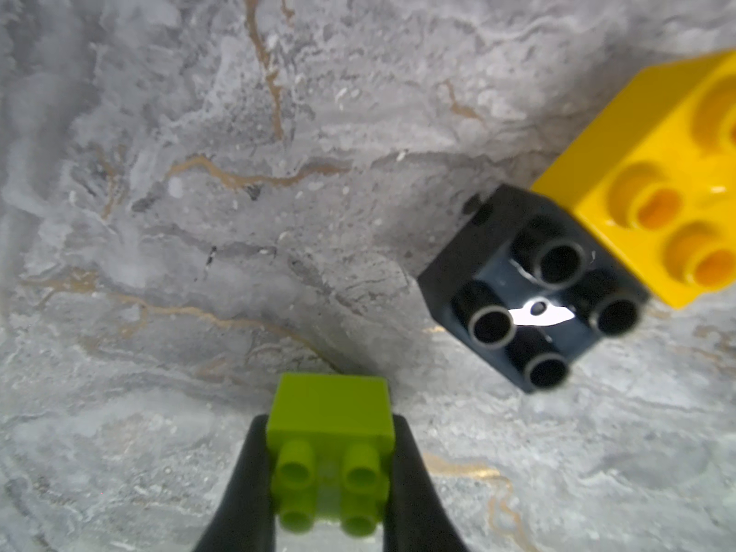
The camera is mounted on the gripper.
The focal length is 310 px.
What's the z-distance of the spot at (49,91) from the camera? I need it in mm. It's about 67 millimeters away.
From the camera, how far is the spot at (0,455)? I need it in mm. 110 millimeters or so.
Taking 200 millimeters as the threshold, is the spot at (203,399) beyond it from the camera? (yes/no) no
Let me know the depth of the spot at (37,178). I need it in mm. It's 74 millimeters away.
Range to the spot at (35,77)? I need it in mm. Somewhere near 65 millimeters.
